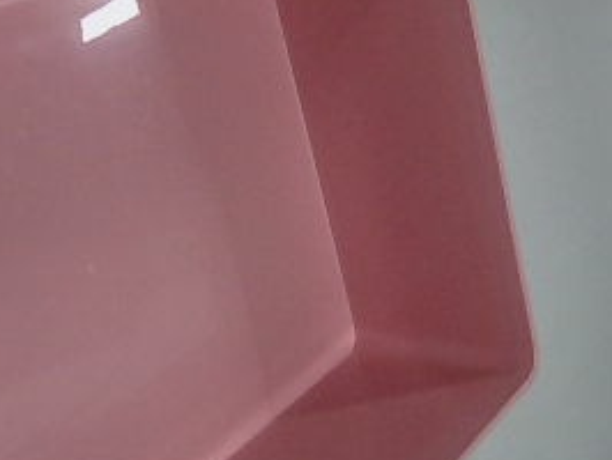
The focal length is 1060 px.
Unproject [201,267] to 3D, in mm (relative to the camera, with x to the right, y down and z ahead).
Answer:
(-45, 16, 459)

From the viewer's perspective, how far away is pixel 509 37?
67.1 centimetres

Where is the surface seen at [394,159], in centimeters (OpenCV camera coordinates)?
(4.1, -3.2, 48.5)

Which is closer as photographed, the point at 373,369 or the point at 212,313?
the point at 212,313

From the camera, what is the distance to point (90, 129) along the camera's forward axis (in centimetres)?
40.3

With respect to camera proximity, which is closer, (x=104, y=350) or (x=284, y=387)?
(x=104, y=350)

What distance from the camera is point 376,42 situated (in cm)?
46.4

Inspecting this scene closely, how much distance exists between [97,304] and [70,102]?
7.8 cm

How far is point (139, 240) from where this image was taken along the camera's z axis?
0.429 metres

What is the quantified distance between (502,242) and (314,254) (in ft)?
0.325

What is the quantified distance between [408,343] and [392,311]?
0.018 meters

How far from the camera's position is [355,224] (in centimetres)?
51.3

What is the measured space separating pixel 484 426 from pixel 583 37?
410 millimetres

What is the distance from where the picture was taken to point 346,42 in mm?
473

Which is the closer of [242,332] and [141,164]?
[141,164]

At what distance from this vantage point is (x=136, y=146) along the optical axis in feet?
1.388

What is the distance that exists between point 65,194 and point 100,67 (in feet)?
0.163

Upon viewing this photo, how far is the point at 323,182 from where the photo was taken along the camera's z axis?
51.7cm

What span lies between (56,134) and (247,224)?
4.56 inches

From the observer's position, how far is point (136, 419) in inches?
17.08

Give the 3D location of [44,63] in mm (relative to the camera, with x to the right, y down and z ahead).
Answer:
(-92, -59, 382)

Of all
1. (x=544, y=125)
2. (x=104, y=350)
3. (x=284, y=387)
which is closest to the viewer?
(x=104, y=350)

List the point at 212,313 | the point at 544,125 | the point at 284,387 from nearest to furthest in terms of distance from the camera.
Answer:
the point at 212,313
the point at 284,387
the point at 544,125
